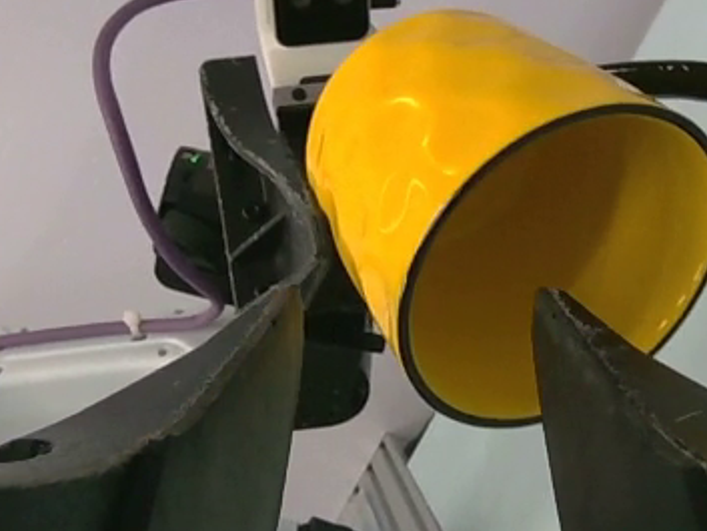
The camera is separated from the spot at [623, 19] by 847 millimeters.
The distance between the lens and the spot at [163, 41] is 769 millimeters.
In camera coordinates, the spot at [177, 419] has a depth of 85 millimeters.
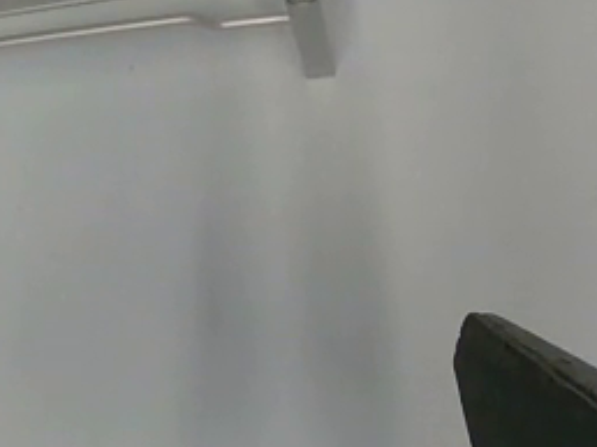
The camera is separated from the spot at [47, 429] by 306 millimeters.
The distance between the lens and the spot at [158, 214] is 312 millimeters.
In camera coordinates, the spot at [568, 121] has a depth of 302 millimeters.
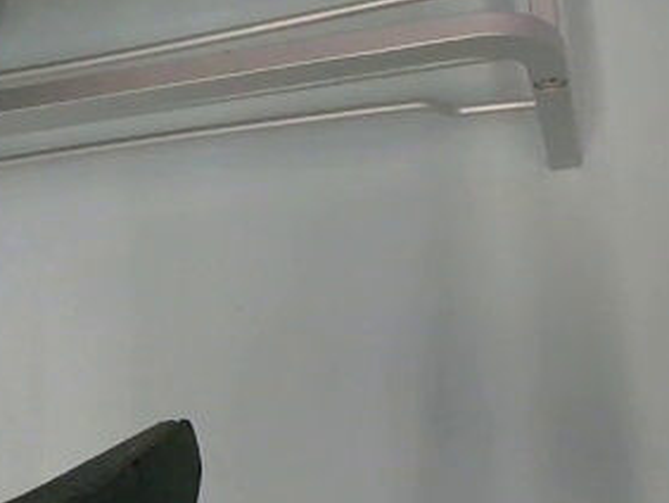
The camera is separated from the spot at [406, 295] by 300 millimeters.
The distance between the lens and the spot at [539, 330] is 285 millimeters.
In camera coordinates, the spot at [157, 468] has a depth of 134 millimeters.
